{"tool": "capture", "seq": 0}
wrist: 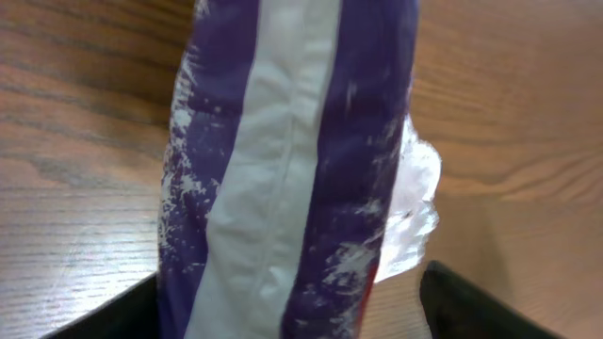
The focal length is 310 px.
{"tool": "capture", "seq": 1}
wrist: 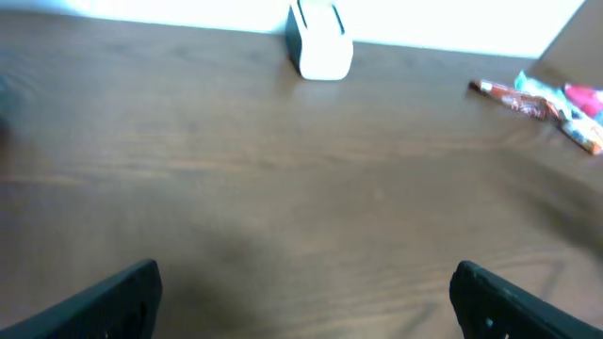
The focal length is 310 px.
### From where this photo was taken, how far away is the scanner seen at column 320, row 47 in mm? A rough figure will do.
456 mm

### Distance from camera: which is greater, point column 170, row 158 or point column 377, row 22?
point column 377, row 22

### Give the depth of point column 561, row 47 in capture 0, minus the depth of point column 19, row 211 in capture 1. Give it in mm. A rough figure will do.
43 mm

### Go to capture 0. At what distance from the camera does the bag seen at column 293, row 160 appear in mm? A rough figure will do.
67 mm

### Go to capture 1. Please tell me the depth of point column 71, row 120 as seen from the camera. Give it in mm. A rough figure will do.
322 mm

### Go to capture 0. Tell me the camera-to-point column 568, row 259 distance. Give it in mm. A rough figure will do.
383 mm

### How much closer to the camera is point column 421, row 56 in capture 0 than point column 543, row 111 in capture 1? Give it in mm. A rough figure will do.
369 mm

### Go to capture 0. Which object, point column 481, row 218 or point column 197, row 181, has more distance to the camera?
point column 481, row 218

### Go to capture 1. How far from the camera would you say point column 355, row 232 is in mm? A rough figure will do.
312 mm

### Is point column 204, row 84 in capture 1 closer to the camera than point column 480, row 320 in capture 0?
no

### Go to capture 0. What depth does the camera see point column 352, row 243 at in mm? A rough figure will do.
71 mm

